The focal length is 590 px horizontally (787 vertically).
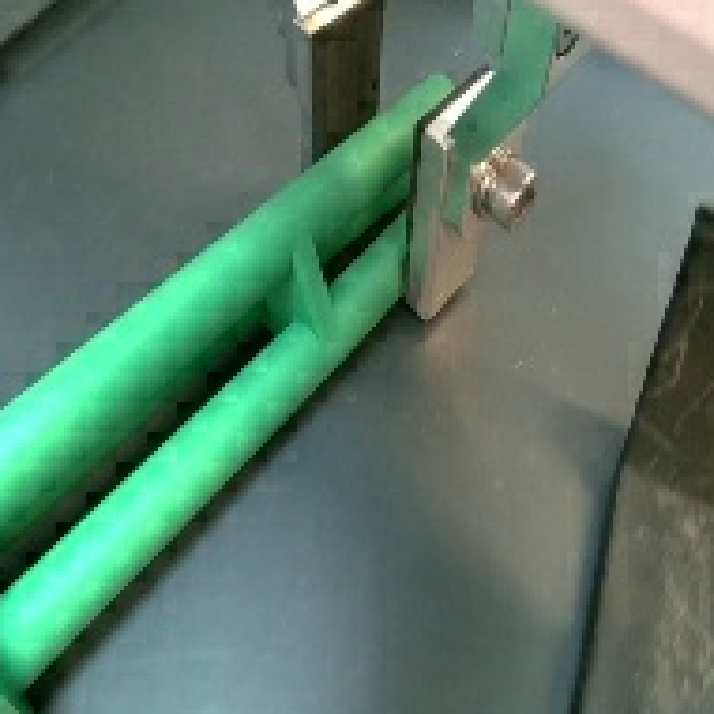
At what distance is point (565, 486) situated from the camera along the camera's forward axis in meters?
0.12

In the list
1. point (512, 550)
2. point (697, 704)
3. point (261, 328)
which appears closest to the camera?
point (697, 704)

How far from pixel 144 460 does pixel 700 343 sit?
0.12 metres

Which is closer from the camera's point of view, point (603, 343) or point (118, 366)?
point (118, 366)

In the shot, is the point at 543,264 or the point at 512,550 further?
the point at 543,264

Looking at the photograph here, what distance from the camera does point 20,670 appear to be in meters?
0.10

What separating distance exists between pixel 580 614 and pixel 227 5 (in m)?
0.19

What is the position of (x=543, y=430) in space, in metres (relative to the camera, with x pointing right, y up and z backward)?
(0.041, -0.012, -0.130)

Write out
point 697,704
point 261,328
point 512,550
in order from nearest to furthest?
point 697,704 < point 512,550 < point 261,328

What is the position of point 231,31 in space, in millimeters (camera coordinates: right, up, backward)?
(-45, 87, -208)

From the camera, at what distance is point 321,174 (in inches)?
5.20

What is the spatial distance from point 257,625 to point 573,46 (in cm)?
9.8

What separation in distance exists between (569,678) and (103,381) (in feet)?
0.31

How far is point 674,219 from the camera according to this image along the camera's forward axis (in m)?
0.16

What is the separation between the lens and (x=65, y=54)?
199 millimetres

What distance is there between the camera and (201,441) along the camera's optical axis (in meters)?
0.12

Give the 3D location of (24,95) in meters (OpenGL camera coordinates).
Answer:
(-0.109, 0.064, -0.188)

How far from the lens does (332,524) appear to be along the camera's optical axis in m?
0.12

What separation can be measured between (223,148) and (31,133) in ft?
0.20

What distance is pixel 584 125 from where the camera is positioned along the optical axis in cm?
18.4

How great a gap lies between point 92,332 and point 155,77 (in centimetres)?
8.5

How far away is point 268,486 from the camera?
122 millimetres

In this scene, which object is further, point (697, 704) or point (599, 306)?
point (599, 306)
